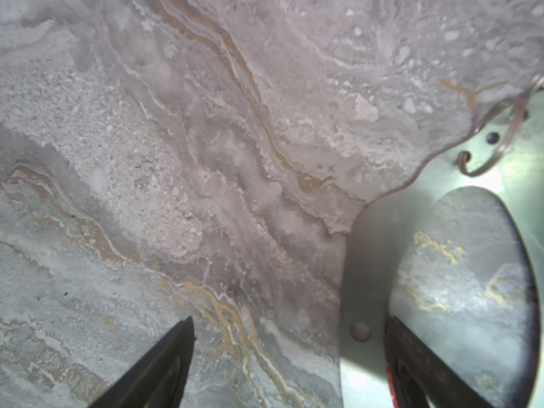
The depth of the surface at (x=158, y=135) is 112 mm.
From where the picture was taken, the surface at (x=95, y=151) is about 124 mm away.
The distance between the lens and the surface at (x=188, y=53) is 101 mm.
